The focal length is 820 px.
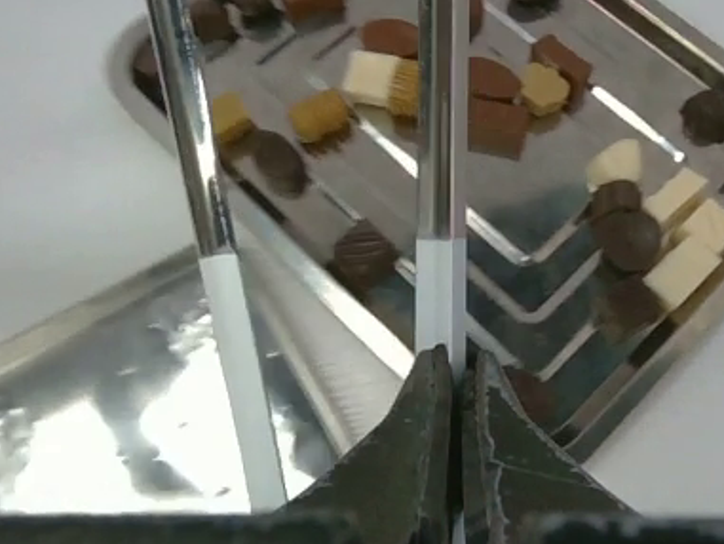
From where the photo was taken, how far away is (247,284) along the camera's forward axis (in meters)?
0.43

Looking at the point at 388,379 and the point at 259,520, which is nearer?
the point at 259,520

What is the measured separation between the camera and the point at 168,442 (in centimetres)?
40.1

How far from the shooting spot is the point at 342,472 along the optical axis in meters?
0.09

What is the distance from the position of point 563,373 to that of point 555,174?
110 mm

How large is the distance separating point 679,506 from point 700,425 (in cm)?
4.0

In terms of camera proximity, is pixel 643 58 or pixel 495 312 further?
pixel 643 58

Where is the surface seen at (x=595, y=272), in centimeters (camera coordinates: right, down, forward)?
(12.0, 0.1, 40.9)

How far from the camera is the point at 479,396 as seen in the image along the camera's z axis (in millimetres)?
115

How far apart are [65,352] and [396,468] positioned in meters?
0.37

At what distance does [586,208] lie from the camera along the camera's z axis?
1.388 feet

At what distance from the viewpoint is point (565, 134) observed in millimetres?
440

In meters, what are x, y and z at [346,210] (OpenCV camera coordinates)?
(-0.006, -0.032, 0.438)

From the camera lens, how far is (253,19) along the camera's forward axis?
491 mm

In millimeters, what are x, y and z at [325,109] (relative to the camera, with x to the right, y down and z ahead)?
(-18, -86, 443)

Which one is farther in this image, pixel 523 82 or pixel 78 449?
pixel 523 82

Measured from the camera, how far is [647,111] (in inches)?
17.32

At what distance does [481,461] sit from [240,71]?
41.7cm

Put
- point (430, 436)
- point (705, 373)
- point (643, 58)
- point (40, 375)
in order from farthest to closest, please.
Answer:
1. point (643, 58)
2. point (40, 375)
3. point (705, 373)
4. point (430, 436)

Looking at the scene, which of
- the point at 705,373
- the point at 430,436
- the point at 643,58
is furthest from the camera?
the point at 643,58

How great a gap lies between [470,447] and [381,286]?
32.2cm

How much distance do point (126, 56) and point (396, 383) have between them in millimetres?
244

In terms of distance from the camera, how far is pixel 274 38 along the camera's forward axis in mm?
485
